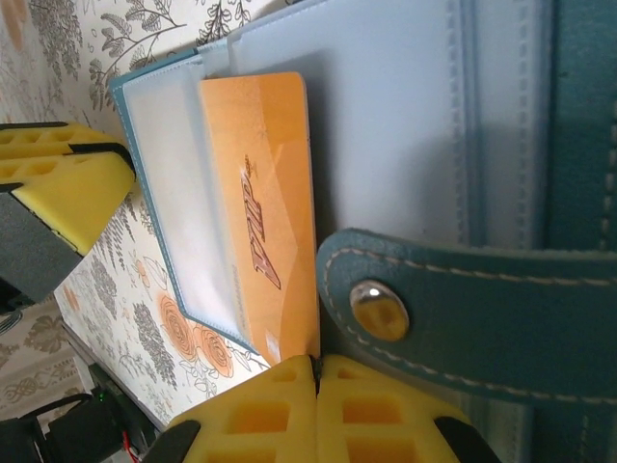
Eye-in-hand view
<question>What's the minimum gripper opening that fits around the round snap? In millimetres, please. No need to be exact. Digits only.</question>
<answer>11</answer>
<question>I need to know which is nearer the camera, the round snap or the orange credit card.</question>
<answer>round snap</answer>
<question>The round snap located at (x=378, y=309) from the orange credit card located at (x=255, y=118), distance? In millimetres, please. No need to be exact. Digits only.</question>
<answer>49</answer>
